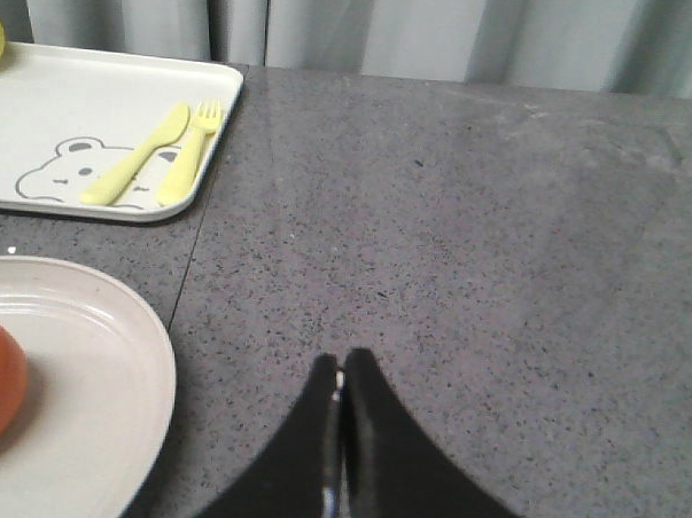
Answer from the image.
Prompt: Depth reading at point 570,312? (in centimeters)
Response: approximately 36.5 cm

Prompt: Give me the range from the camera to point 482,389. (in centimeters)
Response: approximately 31.1 cm

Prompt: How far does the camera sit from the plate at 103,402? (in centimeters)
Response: approximately 27.8 cm

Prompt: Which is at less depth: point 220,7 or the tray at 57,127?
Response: the tray at 57,127

